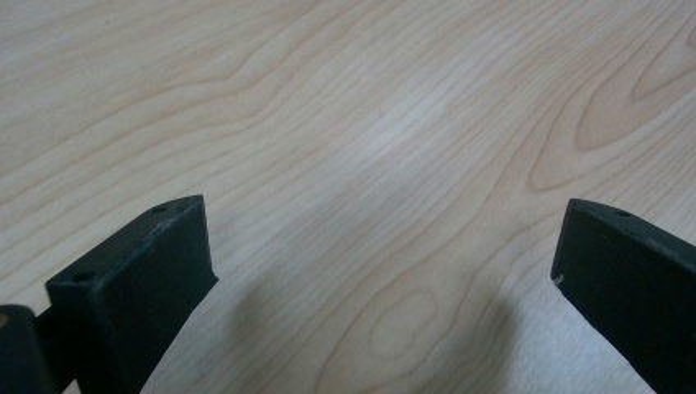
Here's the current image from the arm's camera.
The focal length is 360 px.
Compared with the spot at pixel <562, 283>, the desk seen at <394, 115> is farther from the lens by 57 mm.
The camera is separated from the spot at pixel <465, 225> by 122 mm.
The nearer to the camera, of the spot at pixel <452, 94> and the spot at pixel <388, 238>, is the spot at pixel <388, 238>.
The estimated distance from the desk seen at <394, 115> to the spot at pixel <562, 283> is 85 mm.
